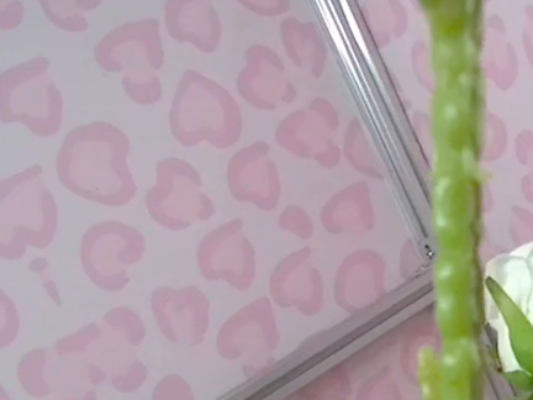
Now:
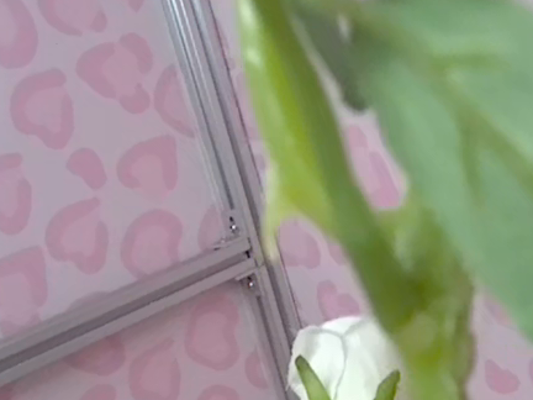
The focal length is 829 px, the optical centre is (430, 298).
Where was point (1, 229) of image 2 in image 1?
[234, 286]
